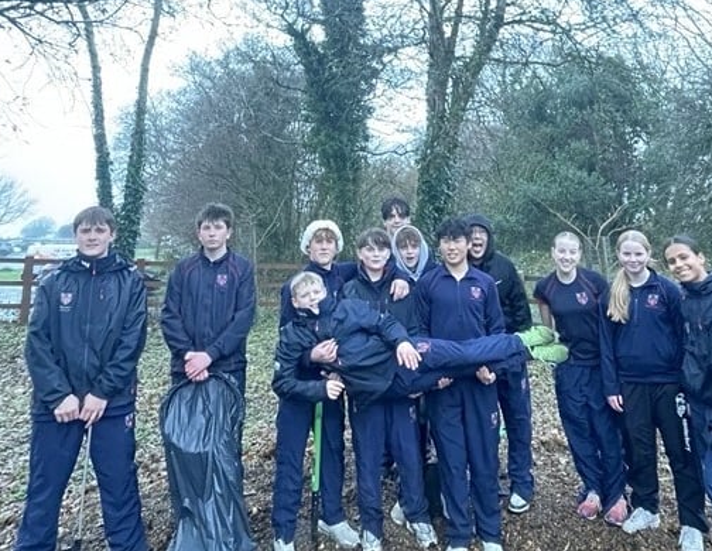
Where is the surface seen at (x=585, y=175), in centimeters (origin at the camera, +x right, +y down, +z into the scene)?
(605, -262, 1534)

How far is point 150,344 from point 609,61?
9.26 m

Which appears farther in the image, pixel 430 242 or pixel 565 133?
pixel 565 133

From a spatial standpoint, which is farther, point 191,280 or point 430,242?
point 430,242

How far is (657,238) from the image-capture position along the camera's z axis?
13.5 metres

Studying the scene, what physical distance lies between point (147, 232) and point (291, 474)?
57.9 feet

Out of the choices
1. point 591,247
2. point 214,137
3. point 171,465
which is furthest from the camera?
point 214,137

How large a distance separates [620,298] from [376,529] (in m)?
1.78

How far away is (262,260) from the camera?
584 inches

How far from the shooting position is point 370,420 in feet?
10.0

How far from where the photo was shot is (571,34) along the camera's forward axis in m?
9.29

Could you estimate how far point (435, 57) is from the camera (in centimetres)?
1018

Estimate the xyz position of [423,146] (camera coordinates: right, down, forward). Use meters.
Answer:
(1.26, -2.41, 11.07)

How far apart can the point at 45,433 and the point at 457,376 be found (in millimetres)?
2057

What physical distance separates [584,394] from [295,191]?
1194 centimetres

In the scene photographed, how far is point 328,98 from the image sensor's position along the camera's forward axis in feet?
41.8

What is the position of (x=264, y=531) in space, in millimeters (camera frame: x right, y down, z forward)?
(-513, 1450, 3327)

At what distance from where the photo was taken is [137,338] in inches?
123

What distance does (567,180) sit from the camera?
15501 mm

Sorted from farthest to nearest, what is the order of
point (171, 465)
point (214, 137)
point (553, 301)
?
point (214, 137) → point (553, 301) → point (171, 465)

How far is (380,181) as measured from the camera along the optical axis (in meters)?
14.2

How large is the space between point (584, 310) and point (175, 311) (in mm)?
2269

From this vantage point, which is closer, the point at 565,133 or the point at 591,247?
the point at 591,247
